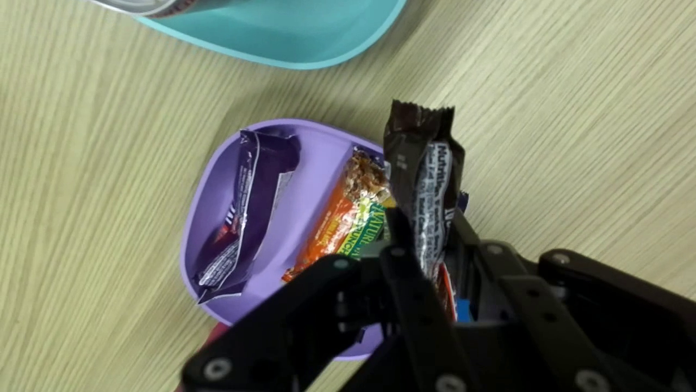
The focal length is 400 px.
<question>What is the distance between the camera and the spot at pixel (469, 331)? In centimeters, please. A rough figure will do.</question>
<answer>9 cm</answer>
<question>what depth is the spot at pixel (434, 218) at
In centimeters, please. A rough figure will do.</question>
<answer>14 cm</answer>
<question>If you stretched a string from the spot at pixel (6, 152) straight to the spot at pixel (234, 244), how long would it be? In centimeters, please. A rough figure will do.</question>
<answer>18 cm</answer>
